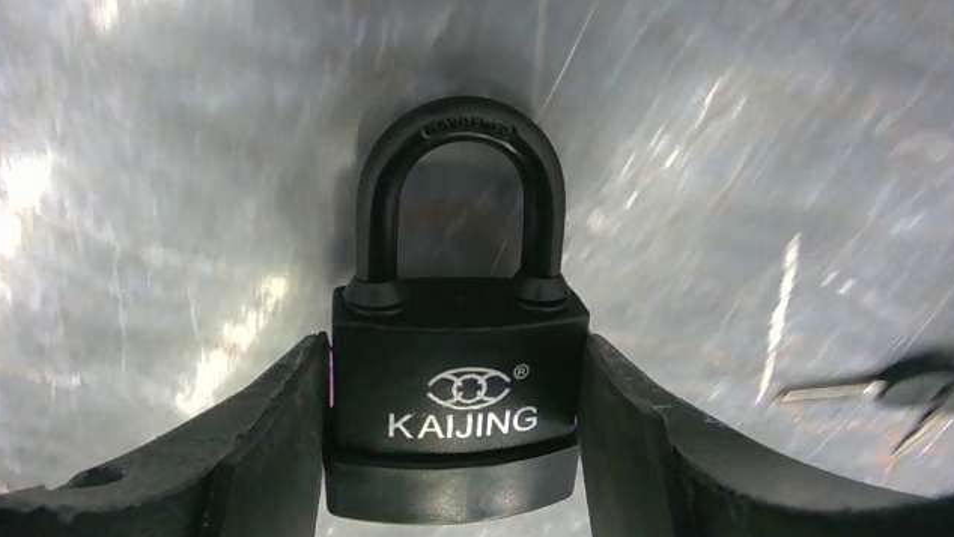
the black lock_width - 5 cm.
